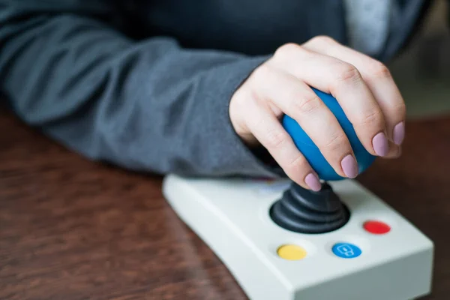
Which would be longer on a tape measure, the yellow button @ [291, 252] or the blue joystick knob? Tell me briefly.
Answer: The blue joystick knob, I'd say.
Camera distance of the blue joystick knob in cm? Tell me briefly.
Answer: It's 52.4 centimeters away.
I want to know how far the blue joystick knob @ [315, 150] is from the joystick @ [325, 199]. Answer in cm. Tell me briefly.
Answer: Roughly 5.2 centimeters in a straight line.
